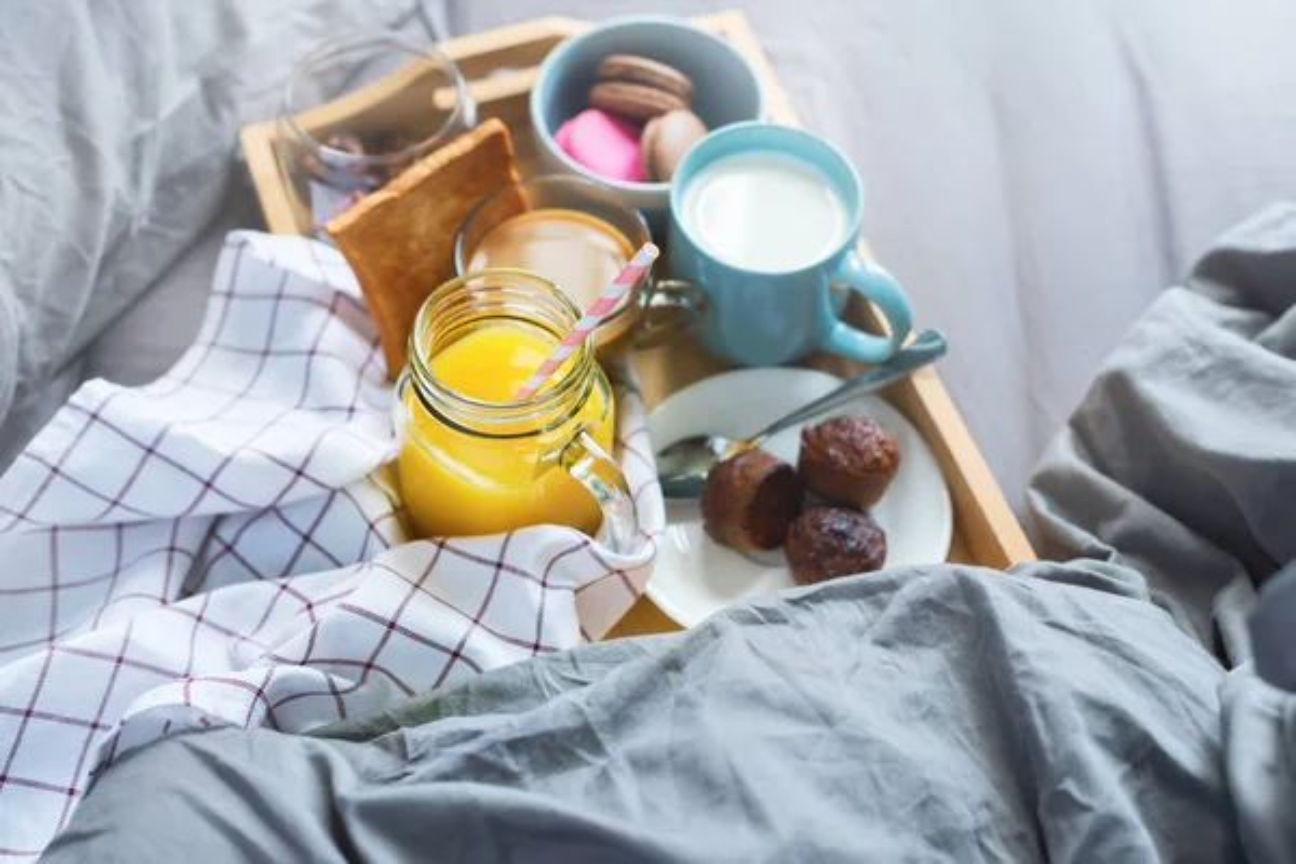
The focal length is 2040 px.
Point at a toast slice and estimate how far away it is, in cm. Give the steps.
Pixel: (420, 230)
Edges: (370, 314), (493, 117)
Size in pixels = √((493 - 370)² + (314 - 117)²) = 232 px
Actual size ≈ 11.2 cm
Depth = focal length · actual size / size in pixels = 2040 · 11.2 / 232 = 98.5 cm
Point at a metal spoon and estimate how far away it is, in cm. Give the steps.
Pixel: (720, 448)
Edges: (657, 478), (945, 342)
Size in pixels = √((945 - 657)² + (478 - 342)²) = 318 px
Actual size ≈ 15.7 cm
Depth = focal length · actual size / size in pixels = 2040 · 15.7 / 318 = 100.7 cm
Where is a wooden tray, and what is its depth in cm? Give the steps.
Pixel: (681, 361)
Edges: (396, 76), (1031, 549)
Size in pixels = √((1031 - 396)² + (549 - 76)²) = 792 px
Actual size ≈ 40.6 cm
Depth = focal length · actual size / size in pixels = 2040 · 40.6 / 792 = 104.6 cm
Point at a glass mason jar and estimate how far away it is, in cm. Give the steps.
Pixel: (500, 433)
Edges: (454, 279), (547, 523)
Size in pixels = √((547 - 454)² + (523 - 279)²) = 261 px
Actual size ≈ 11.8 cm
Depth = focal length · actual size / size in pixels = 2040 · 11.8 / 261 = 92.2 cm
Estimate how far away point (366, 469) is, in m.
0.935
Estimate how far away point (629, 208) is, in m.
1.011
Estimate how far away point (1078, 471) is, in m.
0.970
